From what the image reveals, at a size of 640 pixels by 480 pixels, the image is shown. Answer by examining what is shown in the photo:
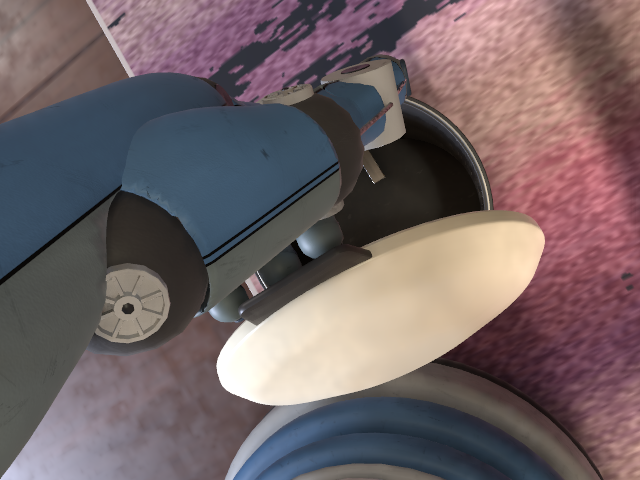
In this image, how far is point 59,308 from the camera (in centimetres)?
9.0

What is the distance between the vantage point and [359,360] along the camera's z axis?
33.2 cm

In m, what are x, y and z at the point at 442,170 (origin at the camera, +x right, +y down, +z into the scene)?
(0.184, -0.105, 0.803)

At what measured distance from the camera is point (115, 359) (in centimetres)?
101.9

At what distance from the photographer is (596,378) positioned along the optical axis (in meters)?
0.785

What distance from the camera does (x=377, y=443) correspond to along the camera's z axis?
627 millimetres

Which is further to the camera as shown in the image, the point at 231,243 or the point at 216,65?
the point at 216,65

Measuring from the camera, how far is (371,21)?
2.776ft

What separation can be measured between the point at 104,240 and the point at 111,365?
3.322 ft

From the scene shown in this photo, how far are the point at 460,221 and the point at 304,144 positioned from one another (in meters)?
0.166

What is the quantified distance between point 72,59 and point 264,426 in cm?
76.0

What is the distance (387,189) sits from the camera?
827 mm

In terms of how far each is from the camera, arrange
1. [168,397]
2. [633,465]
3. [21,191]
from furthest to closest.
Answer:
[168,397] → [633,465] → [21,191]

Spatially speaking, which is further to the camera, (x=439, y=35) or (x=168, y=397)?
(x=168, y=397)

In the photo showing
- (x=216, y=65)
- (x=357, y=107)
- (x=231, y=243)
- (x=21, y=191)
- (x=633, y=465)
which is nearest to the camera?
(x=21, y=191)

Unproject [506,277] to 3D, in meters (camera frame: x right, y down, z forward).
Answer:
(0.117, 0.024, 0.335)

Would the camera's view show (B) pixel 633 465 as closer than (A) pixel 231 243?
No

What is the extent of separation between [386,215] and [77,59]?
2.166 ft

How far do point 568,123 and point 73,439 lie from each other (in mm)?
1058

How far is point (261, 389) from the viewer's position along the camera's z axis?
34.7 centimetres

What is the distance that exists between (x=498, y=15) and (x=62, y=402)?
105.1 cm

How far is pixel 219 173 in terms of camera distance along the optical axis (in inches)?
4.96

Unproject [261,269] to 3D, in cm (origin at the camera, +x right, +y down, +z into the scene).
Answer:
(-3.2, 1.6, 28.9)
